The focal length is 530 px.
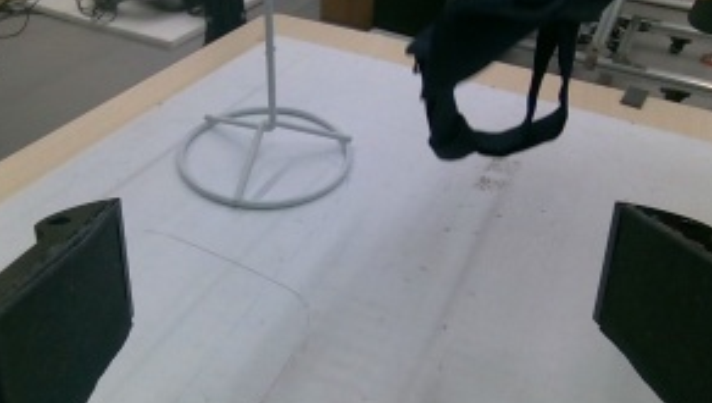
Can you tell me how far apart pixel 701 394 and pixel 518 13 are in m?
0.150

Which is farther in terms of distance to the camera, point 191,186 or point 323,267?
point 191,186

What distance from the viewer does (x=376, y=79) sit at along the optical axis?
0.532 metres

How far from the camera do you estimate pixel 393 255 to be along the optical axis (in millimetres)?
343

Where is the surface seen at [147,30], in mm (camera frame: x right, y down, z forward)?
(-839, -687, 2054)

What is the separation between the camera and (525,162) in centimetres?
43.5

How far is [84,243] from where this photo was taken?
70mm

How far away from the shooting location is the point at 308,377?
0.269 meters

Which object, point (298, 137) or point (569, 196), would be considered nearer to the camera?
point (569, 196)

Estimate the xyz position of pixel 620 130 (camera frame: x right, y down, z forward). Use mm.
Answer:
(232, -63, 486)

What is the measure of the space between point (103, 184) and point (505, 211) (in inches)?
11.51

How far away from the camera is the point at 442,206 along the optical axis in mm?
385

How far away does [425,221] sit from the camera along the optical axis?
14.60 inches

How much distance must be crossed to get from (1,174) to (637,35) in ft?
8.276

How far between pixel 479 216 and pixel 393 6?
1.877 metres

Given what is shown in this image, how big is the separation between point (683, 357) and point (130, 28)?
2.324 meters

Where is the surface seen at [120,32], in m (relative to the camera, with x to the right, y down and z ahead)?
(-0.962, -0.688, 2.075)

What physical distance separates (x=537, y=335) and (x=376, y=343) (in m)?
0.090

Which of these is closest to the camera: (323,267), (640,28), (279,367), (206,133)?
(279,367)

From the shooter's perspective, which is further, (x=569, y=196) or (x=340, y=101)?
(x=340, y=101)

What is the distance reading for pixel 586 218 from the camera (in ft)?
1.268

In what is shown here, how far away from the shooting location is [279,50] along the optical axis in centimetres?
57.3

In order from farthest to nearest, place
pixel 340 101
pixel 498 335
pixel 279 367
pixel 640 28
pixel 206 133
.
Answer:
1. pixel 640 28
2. pixel 340 101
3. pixel 206 133
4. pixel 498 335
5. pixel 279 367
